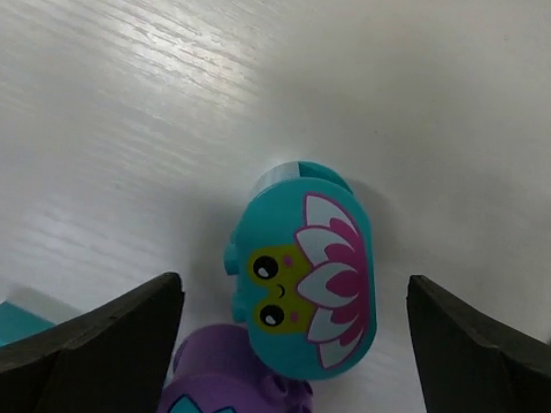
[request] If this image had been mistakenly mirrored left-to-right, on which side of the small teal brick at (7,324) would the teal oval lego at (298,250) appear, left or right?
[reply] left
[request] Numbering the items starting from the image's left edge, which gets number 1, the small teal brick at (7,324) or the teal oval lego at (298,250)?
[reply] the small teal brick
